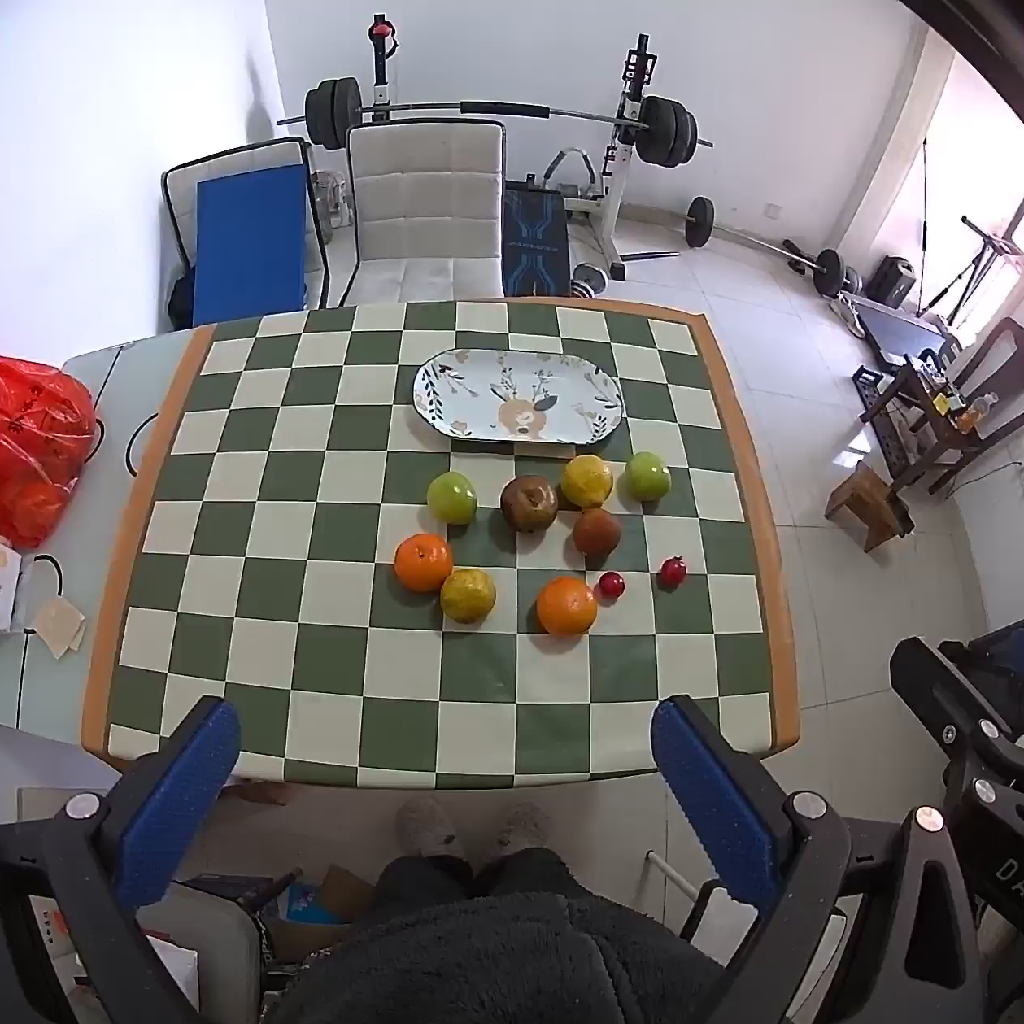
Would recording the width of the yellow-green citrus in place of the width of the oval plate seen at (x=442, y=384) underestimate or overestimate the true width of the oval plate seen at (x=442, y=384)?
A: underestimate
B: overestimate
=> A
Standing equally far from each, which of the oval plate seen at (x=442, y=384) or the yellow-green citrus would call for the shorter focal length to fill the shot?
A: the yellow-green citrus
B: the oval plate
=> B
